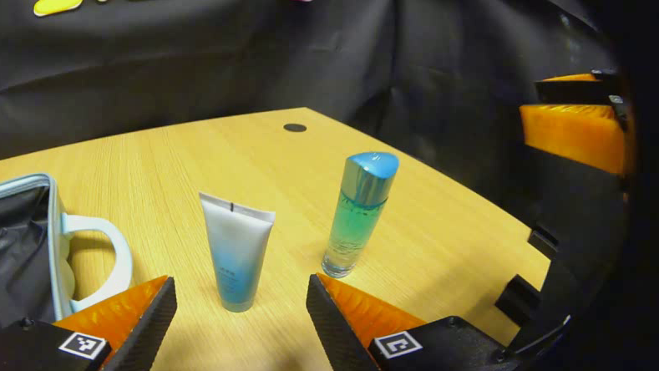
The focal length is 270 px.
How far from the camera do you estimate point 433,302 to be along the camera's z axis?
0.248m

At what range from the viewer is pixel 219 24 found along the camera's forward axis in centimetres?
43.5

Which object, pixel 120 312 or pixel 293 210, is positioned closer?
pixel 120 312

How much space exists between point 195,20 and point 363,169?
0.517 m

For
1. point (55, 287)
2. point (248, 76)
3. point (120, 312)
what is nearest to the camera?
point (120, 312)

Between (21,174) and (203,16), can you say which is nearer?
(21,174)

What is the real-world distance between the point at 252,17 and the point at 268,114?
275 mm

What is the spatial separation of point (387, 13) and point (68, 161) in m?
0.962

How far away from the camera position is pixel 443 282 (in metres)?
0.273

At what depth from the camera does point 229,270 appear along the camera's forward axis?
161 mm

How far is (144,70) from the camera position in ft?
1.266

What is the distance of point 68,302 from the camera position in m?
0.106

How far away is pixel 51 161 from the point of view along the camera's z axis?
27.6cm

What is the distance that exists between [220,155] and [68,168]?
28.1 cm

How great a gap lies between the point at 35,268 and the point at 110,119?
1.360 feet

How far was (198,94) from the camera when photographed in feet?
1.626

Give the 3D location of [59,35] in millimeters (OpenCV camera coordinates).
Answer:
(-469, -327, 212)

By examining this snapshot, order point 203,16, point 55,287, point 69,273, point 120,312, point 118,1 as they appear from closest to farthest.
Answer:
1. point 120,312
2. point 55,287
3. point 69,273
4. point 118,1
5. point 203,16

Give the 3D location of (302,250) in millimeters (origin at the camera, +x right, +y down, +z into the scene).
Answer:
(-25, 77, 271)

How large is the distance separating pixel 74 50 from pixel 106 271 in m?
0.475

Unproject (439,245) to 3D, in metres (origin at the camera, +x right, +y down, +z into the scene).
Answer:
(0.153, 0.089, 0.328)

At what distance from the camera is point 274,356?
0.168m

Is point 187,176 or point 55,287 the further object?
point 187,176
